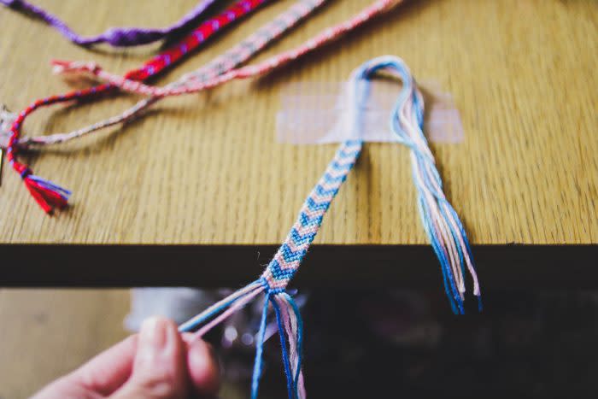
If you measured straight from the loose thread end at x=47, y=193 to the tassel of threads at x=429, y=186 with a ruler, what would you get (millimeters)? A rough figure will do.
160mm
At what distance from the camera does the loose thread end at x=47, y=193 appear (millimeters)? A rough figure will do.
260mm
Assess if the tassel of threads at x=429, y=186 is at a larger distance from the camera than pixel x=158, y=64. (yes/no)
no
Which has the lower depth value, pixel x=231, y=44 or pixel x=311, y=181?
pixel x=311, y=181
